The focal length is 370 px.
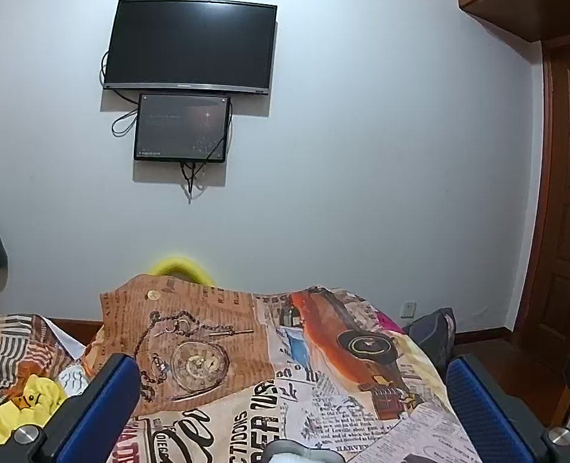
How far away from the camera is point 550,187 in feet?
5.899

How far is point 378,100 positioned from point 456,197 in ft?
2.278

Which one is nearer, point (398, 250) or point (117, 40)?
point (117, 40)

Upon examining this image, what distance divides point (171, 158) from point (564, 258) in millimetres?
2152

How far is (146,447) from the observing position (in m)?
0.391

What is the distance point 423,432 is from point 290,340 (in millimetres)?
456

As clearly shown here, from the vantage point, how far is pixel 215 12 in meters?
1.396

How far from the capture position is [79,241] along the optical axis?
1.489 m

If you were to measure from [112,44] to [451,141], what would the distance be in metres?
1.751

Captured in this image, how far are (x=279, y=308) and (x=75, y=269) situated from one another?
1072 mm

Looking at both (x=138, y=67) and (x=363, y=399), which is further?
(x=138, y=67)

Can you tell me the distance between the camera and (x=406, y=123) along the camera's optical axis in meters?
1.738

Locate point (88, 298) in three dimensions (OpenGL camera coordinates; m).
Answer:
(-0.931, -0.304, -1.536)

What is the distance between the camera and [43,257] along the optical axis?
1.454 metres

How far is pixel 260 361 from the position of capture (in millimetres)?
716

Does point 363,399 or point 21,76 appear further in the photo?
point 21,76

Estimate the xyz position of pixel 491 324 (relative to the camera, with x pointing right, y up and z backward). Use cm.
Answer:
(138.4, -60.7, -211.1)

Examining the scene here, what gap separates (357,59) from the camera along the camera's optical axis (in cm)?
163.3

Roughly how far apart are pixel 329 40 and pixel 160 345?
5.012 ft

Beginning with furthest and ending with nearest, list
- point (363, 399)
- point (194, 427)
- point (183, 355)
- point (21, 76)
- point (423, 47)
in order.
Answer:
point (423, 47)
point (21, 76)
point (183, 355)
point (363, 399)
point (194, 427)

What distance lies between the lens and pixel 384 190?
1771 mm

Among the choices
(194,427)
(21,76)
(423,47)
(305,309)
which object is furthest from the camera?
(423,47)

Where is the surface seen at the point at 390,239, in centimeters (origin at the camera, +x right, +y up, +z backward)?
(54.0, -3.8, -182.2)
